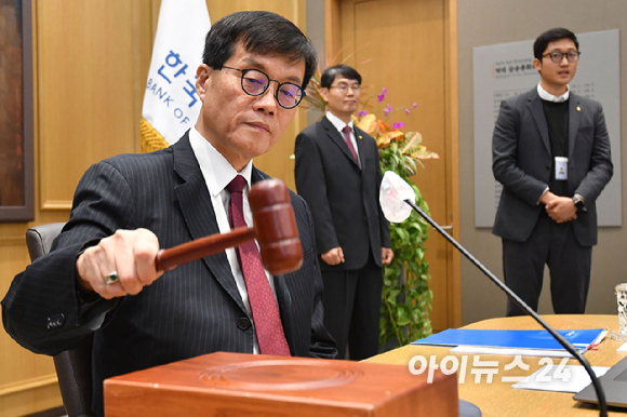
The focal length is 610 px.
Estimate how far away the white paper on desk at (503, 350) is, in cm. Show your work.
Opposite edges: (450, 349), (570, 354)
True span ≈ 23.9 cm
Span in pixels = √((570 - 450)² + (354 - 349)²) = 120 px
Depth = focal length · true span / span in pixels = 610 · 23.9 / 120 = 121.5 cm
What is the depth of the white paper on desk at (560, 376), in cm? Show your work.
Opposite edges: (512, 387), (609, 367)
True span ≈ 16.0 cm
Span in pixels = √((609 - 512)² + (387 - 367)²) = 99 px
Depth = focal length · true span / span in pixels = 610 · 16.0 / 99 = 98.6 cm
